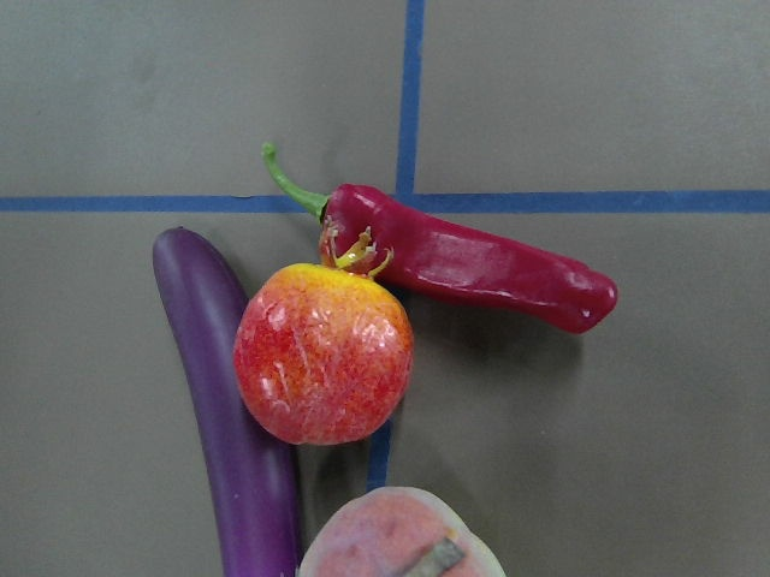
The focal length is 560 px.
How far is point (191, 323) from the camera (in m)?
0.272
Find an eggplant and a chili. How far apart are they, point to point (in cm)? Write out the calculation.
Eggplant: at (249, 465), depth: about 25.0 cm
Chili: at (448, 261), depth: about 23.4 cm
Difference in the image plane: about 12.7 cm
Depth difference = 25.0 - 23.4 = 1.6 cm
Total distance = sqrt(difference in the image plane^2 + depth difference^2) = sqrt(12.7^2 + 1.6^2) = 12.8 cm
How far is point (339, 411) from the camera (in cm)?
21.3
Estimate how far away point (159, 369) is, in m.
0.314
